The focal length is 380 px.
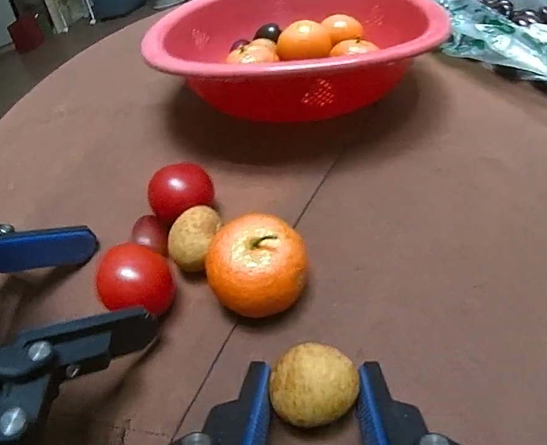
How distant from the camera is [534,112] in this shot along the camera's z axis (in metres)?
0.214

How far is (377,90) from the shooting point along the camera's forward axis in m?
0.196

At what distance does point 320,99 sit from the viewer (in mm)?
185

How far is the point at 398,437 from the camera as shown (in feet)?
0.245

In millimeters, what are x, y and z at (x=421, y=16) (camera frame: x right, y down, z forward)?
(92, -140, 208)

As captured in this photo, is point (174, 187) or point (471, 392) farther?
point (174, 187)

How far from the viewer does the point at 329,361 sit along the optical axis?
0.105 meters

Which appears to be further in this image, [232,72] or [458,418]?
[232,72]

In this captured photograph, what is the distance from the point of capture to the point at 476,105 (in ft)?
0.725

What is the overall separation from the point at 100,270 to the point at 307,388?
98 mm

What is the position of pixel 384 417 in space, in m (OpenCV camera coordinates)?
(0.028, 0.049, 0.084)

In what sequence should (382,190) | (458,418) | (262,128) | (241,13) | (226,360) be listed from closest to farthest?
(458,418)
(226,360)
(382,190)
(262,128)
(241,13)

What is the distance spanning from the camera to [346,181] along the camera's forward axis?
186 mm

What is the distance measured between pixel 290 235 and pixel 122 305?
0.235 ft

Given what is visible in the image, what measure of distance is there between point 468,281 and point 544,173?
0.099 metres

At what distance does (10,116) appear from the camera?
0.338 m

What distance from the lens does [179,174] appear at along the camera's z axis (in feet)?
0.544

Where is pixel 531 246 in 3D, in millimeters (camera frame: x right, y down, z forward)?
(120, 8, 146)

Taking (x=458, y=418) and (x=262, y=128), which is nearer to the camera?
(x=458, y=418)

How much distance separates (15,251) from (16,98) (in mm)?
2145

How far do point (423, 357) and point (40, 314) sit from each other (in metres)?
0.179

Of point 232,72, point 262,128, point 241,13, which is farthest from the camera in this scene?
point 241,13

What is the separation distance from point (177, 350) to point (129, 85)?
25.4 cm
